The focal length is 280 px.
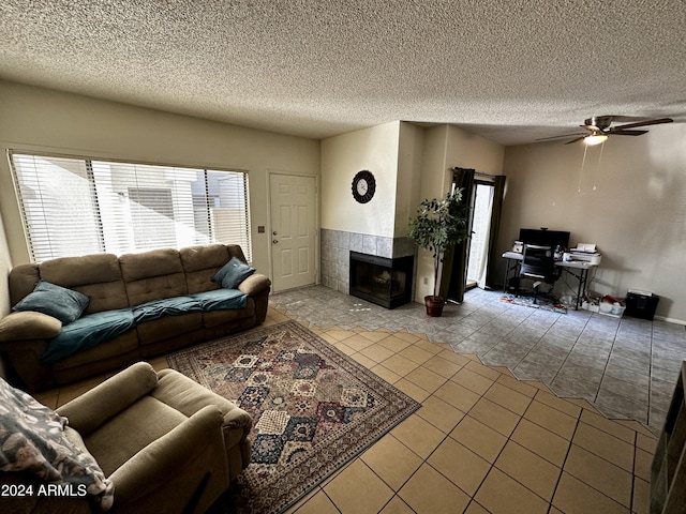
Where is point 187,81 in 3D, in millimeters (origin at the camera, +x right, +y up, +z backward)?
(-1368, 1537, -2473)

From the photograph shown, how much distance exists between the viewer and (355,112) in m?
3.27

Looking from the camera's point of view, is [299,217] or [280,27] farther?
[299,217]

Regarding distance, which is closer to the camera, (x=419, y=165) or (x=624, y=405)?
(x=624, y=405)

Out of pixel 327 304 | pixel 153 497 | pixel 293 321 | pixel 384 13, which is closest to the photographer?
pixel 153 497

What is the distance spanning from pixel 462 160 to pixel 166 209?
4.05 meters

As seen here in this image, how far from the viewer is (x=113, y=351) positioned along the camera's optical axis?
7.97ft

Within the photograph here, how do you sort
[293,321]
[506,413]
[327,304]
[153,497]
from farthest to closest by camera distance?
[327,304]
[293,321]
[506,413]
[153,497]

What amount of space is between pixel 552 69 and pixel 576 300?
377 centimetres

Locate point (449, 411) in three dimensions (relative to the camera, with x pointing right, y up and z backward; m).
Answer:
(0.79, -1.15, -2.09)

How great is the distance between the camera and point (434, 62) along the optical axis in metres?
2.00

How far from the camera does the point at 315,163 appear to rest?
484 cm

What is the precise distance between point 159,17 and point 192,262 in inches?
96.2

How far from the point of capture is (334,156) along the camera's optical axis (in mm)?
4609

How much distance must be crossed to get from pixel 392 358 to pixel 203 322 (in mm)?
1977

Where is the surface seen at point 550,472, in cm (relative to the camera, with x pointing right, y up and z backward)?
(120, -125, -163)

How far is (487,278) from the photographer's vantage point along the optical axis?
5.18 metres

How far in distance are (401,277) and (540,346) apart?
72.9 inches

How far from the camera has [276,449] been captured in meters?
1.75

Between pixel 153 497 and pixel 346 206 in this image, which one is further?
pixel 346 206

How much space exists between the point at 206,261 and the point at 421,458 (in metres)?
3.06

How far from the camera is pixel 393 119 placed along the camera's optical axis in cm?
354

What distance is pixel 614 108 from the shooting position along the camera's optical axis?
284cm
